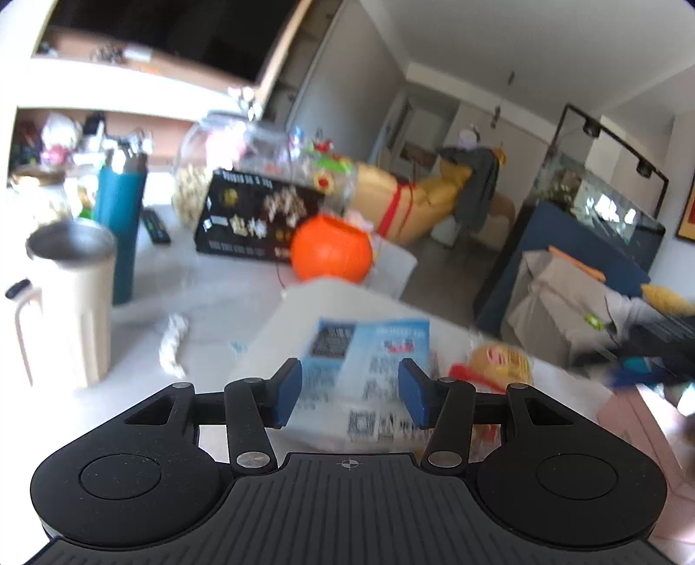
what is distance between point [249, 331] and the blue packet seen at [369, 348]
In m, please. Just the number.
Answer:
0.26
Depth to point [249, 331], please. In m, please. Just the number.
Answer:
0.42
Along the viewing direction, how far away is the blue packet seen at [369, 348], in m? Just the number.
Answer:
0.21
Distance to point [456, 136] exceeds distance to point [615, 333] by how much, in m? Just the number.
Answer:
3.52
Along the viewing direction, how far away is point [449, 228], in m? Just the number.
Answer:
3.83
